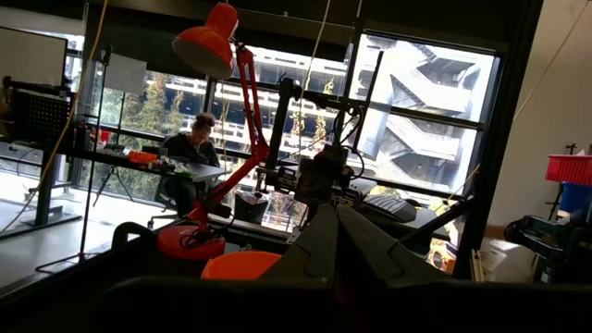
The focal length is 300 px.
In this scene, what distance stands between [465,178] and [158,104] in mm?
3620

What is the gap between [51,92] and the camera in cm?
199.0

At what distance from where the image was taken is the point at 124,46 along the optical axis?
344.1cm

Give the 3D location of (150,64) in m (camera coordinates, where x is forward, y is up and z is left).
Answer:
(3.441, 1.215, 1.716)

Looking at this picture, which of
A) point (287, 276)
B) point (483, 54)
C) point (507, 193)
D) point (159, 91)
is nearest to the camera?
point (287, 276)

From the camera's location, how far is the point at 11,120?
2.08 metres

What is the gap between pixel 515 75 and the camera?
65.2 centimetres

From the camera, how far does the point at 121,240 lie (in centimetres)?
64.6

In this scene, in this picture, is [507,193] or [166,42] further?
[166,42]

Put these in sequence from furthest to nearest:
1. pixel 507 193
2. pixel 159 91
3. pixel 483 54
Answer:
pixel 159 91, pixel 483 54, pixel 507 193

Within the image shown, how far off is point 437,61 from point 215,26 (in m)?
3.25

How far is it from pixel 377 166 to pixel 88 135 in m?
2.75

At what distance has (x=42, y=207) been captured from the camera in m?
2.57

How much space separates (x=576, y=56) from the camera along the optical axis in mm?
2687

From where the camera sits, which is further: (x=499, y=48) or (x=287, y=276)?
(x=499, y=48)

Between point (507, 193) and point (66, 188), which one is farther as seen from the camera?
point (66, 188)

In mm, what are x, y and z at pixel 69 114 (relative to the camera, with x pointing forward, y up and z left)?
(1995, 371, 1540)

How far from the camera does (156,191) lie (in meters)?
3.09

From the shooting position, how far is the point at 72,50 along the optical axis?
338.1 cm

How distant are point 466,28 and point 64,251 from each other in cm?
414.8

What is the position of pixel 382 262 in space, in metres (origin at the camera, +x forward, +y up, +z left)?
(0.064, -0.020, -0.018)

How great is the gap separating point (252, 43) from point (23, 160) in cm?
265.3

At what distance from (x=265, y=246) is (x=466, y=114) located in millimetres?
3253
